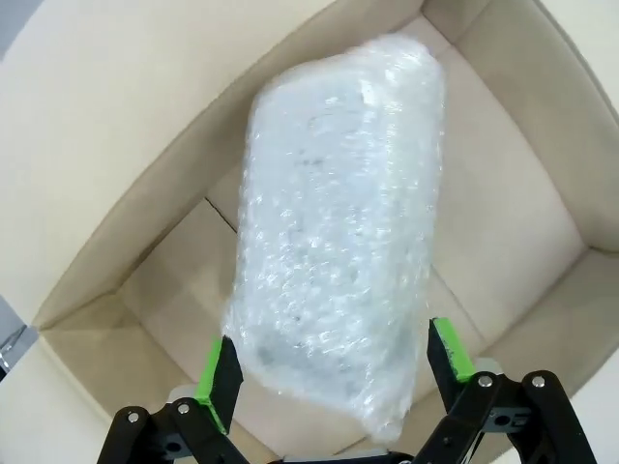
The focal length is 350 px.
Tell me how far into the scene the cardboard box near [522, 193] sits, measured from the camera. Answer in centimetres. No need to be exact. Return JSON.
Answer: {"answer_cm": 24}
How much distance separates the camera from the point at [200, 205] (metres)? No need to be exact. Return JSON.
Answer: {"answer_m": 0.25}
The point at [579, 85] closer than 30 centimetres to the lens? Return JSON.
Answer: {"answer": true}
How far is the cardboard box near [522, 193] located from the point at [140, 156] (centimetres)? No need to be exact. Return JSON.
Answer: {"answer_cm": 26}
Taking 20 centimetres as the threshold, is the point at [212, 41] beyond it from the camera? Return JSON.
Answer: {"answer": false}
